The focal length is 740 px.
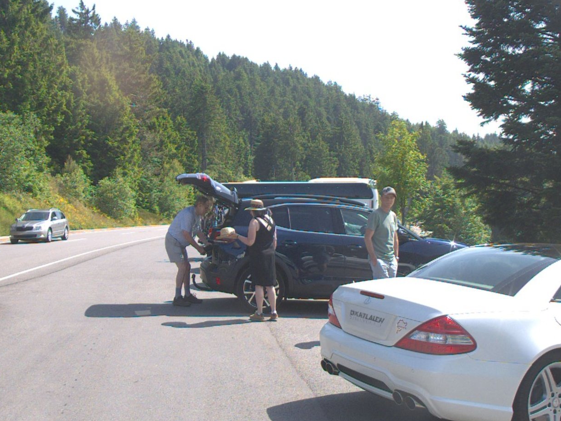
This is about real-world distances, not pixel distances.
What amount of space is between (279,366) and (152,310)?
13.0ft

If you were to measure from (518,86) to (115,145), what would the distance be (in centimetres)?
6192

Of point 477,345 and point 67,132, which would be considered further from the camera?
point 67,132

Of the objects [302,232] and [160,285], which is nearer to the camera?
[302,232]

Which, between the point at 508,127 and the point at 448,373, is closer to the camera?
the point at 448,373

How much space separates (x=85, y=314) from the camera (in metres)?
10.2

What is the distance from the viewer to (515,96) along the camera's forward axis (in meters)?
20.7

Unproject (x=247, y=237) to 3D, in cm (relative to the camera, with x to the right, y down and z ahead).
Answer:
(-44, 34, 993)

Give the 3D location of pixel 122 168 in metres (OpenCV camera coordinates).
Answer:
(-16.83, -4.31, 78.09)

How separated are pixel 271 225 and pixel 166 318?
192 cm

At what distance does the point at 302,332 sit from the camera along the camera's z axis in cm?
913

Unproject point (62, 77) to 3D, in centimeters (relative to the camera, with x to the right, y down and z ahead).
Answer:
(-2096, -1213, 6982)

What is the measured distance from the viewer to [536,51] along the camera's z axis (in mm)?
18379

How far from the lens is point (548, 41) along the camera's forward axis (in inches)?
799

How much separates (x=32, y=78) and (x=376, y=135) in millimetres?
42308

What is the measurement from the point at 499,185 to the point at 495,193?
0.97ft

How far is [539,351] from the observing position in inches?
195

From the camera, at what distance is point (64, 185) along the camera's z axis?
64711mm

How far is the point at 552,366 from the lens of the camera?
4.95 metres

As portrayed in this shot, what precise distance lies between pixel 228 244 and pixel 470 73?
545 inches

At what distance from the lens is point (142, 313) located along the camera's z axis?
1061 cm

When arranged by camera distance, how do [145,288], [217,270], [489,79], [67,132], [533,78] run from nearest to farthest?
[217,270] → [145,288] → [533,78] → [489,79] → [67,132]

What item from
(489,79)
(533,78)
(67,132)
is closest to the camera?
(533,78)
